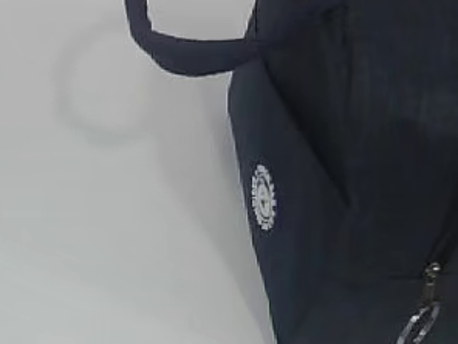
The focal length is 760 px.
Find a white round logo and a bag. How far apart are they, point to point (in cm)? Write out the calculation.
White round logo: at (263, 188), depth ≈ 38.9 cm
Bag: at (424, 86), depth ≈ 28.2 cm
Gap across the image ≈ 5.4 cm
Depth gap = 38.9 - 28.2 = 10.7 cm
Distance = sqrt(gap across the image^2 + depth gap^2) = sqrt(5.4^2 + 10.7^2) = 12.0 cm
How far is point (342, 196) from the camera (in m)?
0.31
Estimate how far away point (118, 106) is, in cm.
53.2
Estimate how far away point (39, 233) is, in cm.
47.0
